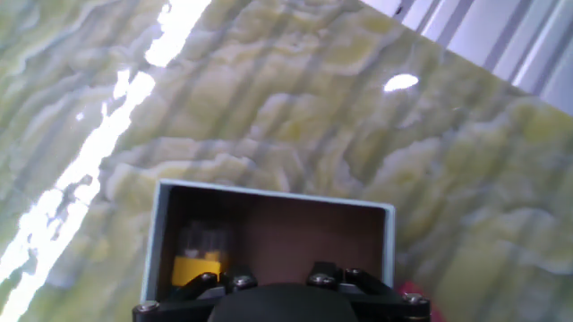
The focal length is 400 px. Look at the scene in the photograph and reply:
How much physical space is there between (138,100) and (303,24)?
0.15m

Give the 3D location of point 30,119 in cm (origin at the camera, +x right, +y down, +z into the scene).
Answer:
(-21.5, -3.2, 33.8)

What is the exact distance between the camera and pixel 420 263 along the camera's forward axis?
0.982 feet

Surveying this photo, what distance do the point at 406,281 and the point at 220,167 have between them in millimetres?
164

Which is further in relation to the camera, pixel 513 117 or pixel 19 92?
pixel 19 92

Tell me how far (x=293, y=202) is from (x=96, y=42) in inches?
8.35

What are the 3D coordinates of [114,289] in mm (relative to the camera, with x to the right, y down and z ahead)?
(-136, 103, 317)

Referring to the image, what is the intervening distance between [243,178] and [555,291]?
0.24 meters

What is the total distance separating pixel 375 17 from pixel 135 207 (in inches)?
9.56

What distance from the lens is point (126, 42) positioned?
337mm

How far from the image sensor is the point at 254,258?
0.31 m

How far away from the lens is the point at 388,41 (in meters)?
0.32

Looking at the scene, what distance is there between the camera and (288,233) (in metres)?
0.31

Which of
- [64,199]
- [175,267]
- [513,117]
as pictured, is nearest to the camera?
[175,267]

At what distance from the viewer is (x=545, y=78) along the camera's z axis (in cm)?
30.7

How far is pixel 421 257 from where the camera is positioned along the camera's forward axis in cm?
30.0

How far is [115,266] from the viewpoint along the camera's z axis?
0.32 meters

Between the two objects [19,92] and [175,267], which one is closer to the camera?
[175,267]

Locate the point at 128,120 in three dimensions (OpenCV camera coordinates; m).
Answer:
(-0.131, -0.030, 0.330)

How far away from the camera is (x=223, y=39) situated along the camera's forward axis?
33.0 cm

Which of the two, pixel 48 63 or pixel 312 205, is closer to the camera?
pixel 312 205

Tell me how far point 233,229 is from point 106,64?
173 mm

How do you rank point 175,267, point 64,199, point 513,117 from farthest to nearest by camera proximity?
point 64,199 > point 513,117 > point 175,267
